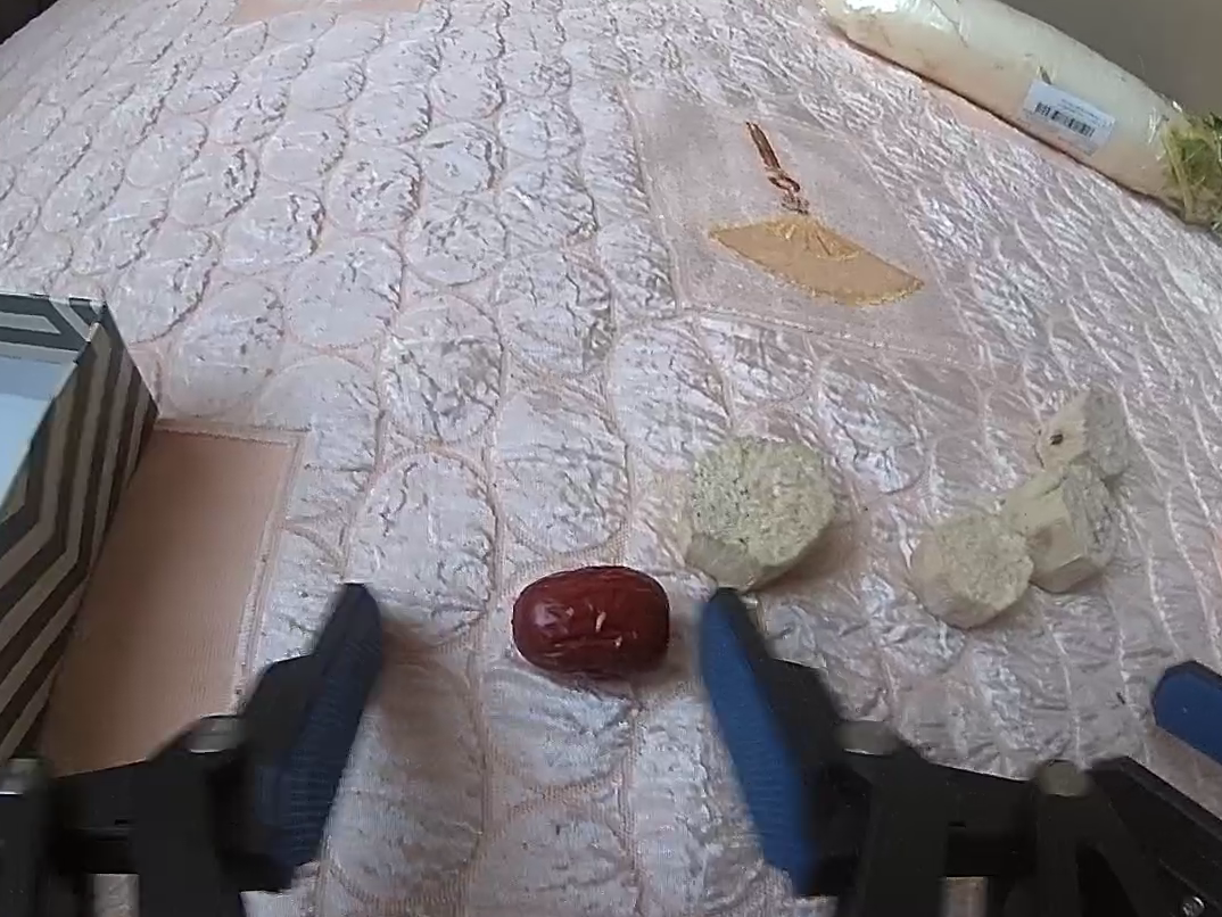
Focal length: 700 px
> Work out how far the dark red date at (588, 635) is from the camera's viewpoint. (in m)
0.115 meters
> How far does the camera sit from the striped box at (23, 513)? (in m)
0.096 meters
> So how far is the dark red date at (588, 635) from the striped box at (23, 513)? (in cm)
10.1 centimeters
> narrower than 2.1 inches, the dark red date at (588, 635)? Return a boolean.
True
